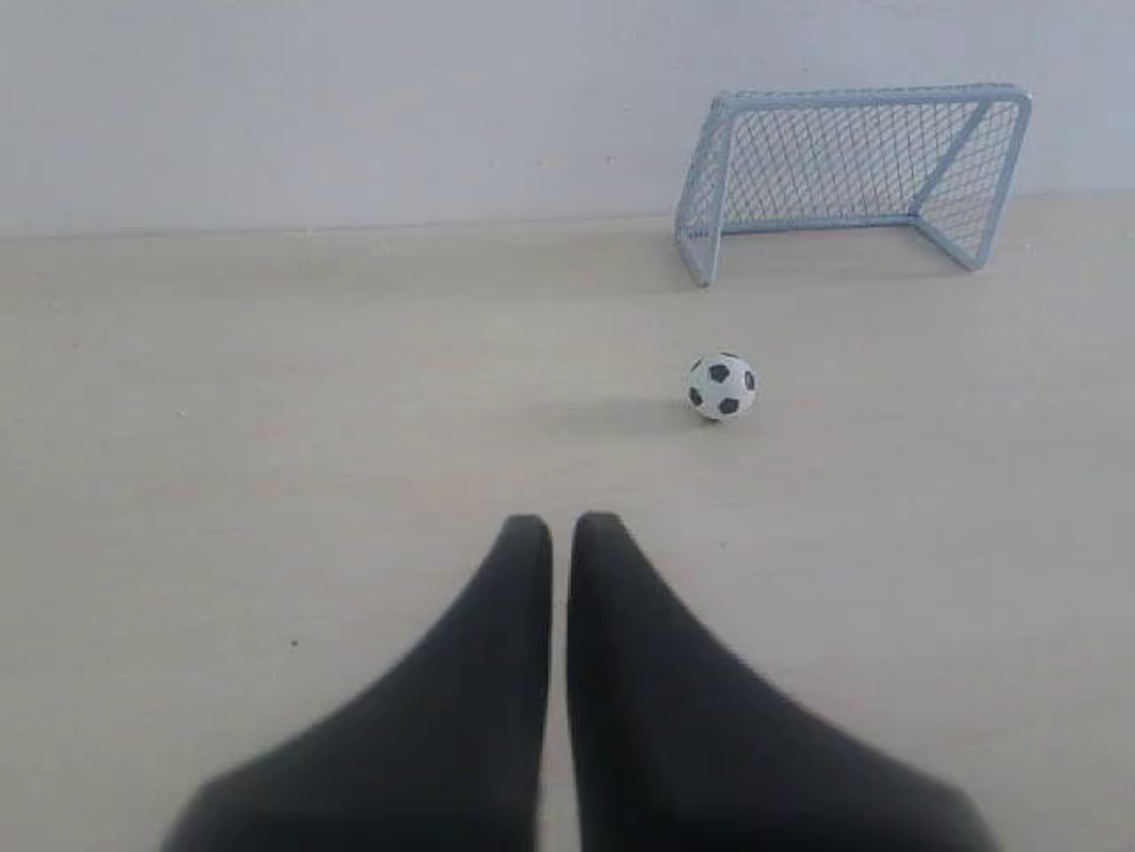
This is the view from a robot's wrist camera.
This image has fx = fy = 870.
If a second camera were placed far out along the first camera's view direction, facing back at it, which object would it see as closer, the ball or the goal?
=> The goal.
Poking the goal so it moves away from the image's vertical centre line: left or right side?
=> Left.
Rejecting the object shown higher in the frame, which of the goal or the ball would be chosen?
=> The ball.
